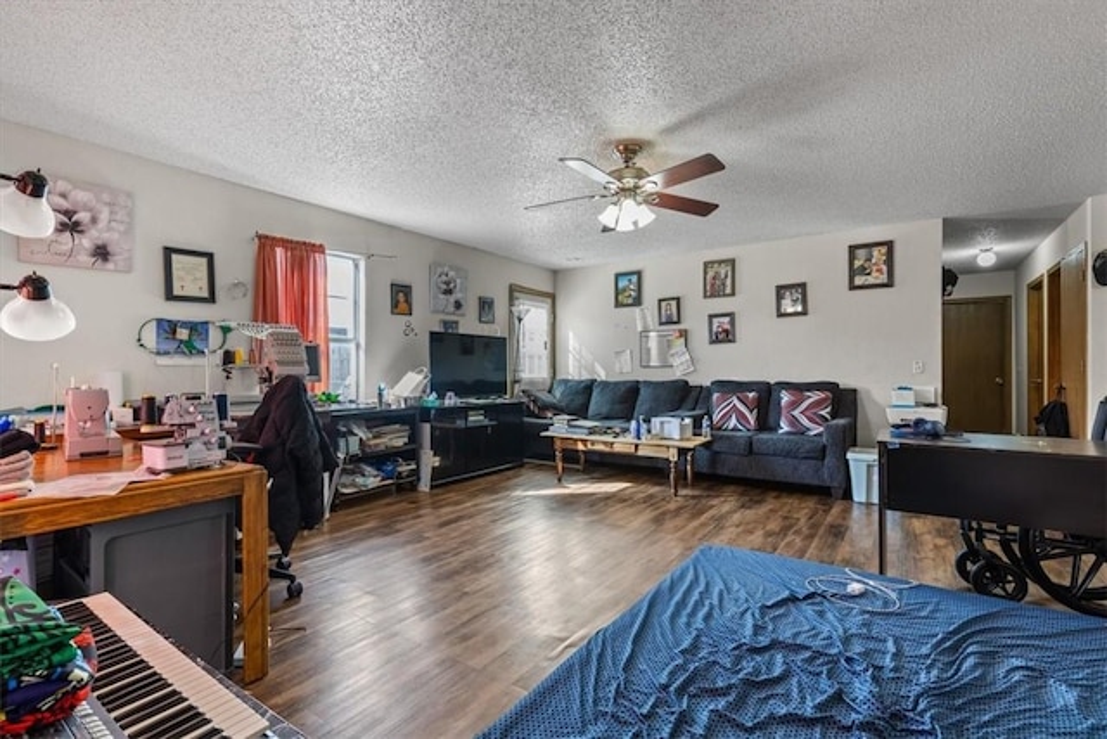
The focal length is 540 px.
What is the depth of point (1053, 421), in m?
4.51
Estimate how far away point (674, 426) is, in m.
4.84
